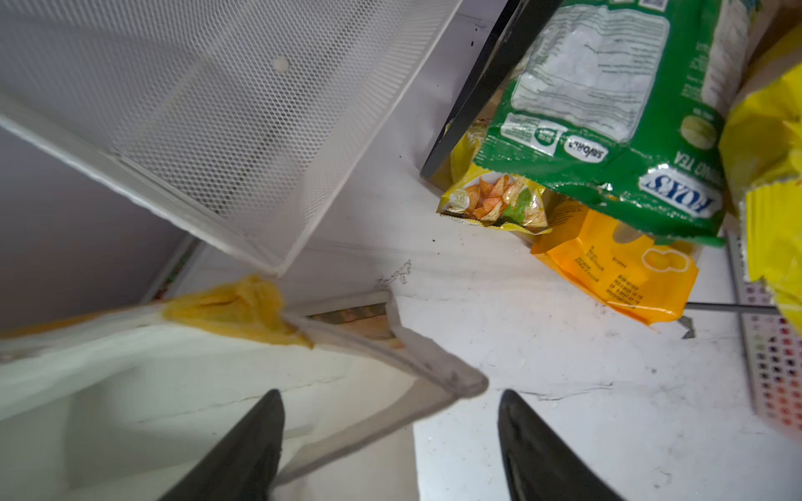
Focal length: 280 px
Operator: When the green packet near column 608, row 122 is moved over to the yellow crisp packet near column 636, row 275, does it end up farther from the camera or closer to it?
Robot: farther
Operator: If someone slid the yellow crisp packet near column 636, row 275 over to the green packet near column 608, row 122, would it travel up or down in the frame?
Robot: up
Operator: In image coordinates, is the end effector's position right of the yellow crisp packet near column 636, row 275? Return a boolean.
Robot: false
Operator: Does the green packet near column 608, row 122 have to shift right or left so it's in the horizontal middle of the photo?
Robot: left
